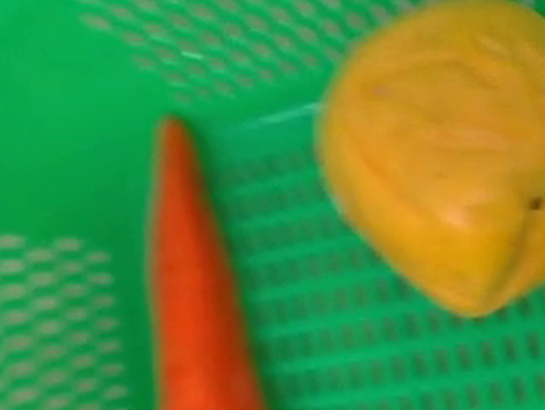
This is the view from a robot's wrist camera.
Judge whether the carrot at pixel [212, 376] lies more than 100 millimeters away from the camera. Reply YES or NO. YES
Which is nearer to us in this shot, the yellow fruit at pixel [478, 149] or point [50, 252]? The yellow fruit at pixel [478, 149], it seems.
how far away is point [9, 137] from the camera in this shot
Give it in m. Roughly 0.227 meters from the viewpoint.
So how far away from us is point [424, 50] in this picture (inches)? Around 7.4 inches.
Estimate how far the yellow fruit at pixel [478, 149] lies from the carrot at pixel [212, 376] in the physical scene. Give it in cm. The distance is about 10.7 centimeters.
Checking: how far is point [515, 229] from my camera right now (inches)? Somewhere near 6.9 inches.
